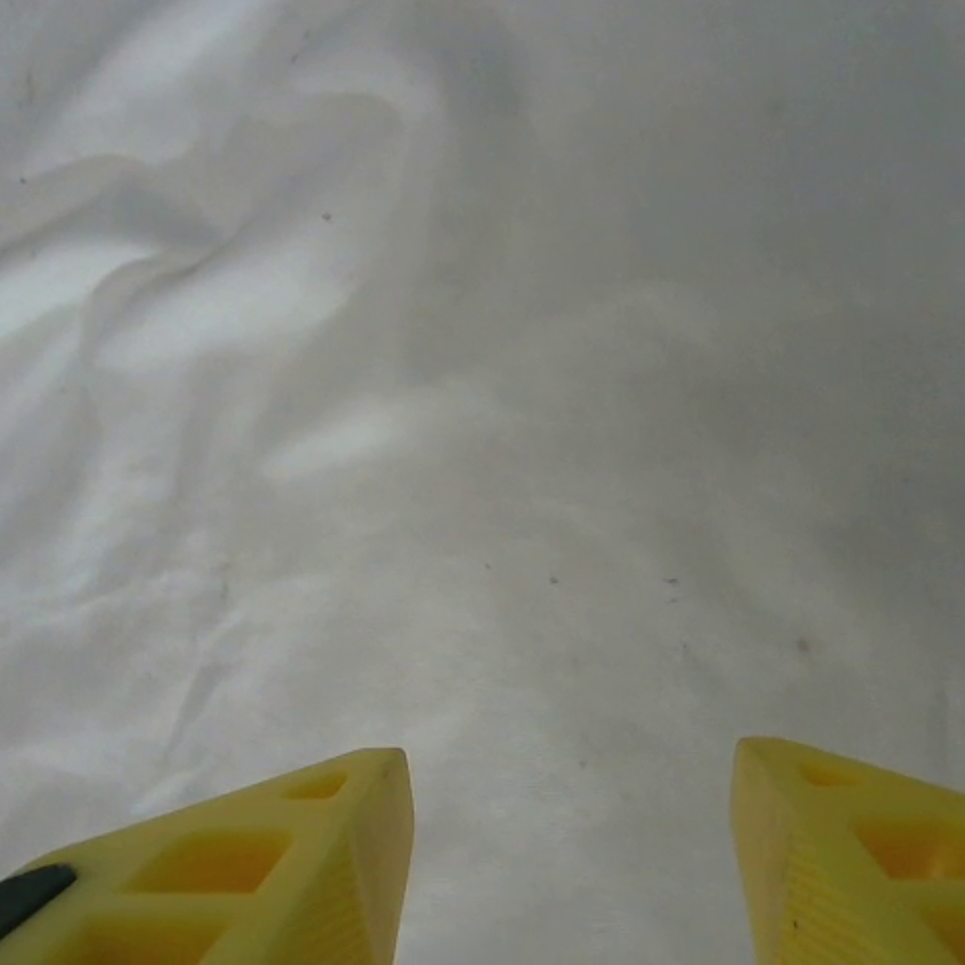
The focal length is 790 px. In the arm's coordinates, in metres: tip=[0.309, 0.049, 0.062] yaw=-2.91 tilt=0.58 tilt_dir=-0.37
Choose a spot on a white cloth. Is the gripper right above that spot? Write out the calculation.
White cloth: pixel (549, 397)
Going straight down, the gripper lands at: (704, 654)
Error right in the picture ≈ -0.028 m
Error up in the picture ≈ 0.045 m
Picture right, in the arm's axes = (cos(yaw), sin(yaw)) = (cos(-2.91), sin(-2.91)) = (-0.973, -0.230)
Picture up, in the arm's axes = (-sin(yaw), cos(yaw)) = (0.230, -0.973)
Move = error right · picture right + error up · picture up = -0.028 · (-0.973, -0.230) + 0.045 · (0.230, -0.973) = (0.038, -0.037) m
Target = tip + move = (0.309, 0.049) + (0.038, -0.037) = (0.347, 0.012) m
Length of the move = √(0.038² + (-0.037)²) = 0.053 m
Lined up (within 0.02 m)? 0.053 ≥ 0.02, so no
